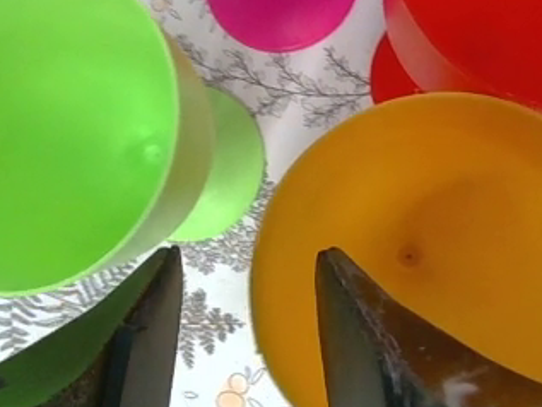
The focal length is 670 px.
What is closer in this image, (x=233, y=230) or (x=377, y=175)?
(x=377, y=175)

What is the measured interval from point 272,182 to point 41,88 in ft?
0.41

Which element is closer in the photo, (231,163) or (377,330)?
(377,330)

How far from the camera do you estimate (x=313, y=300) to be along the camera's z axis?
165 millimetres

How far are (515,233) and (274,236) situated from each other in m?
0.07

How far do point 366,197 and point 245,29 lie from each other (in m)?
0.15

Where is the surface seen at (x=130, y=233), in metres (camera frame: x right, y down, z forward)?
(-0.032, 0.007, 0.150)

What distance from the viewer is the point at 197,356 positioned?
31.8 centimetres

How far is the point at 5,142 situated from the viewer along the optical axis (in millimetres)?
211

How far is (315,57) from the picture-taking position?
312 mm

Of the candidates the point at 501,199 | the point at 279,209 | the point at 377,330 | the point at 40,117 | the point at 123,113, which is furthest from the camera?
the point at 123,113

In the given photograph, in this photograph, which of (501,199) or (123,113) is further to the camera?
(123,113)

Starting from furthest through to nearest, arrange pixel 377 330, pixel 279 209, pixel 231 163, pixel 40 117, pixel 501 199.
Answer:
1. pixel 231 163
2. pixel 40 117
3. pixel 501 199
4. pixel 279 209
5. pixel 377 330

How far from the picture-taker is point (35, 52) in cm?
20.3

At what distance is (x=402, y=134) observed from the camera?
0.16 meters

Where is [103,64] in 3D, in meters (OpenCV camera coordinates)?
(-0.057, -0.048, 0.225)

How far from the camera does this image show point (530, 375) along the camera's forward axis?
0.16m

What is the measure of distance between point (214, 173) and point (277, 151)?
3.1 cm

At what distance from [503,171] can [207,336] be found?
0.18 metres

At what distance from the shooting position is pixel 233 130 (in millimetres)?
313

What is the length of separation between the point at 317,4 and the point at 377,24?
0.03m

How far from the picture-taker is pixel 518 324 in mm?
175

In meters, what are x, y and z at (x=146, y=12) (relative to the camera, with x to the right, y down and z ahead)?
(-0.028, -0.043, 0.150)
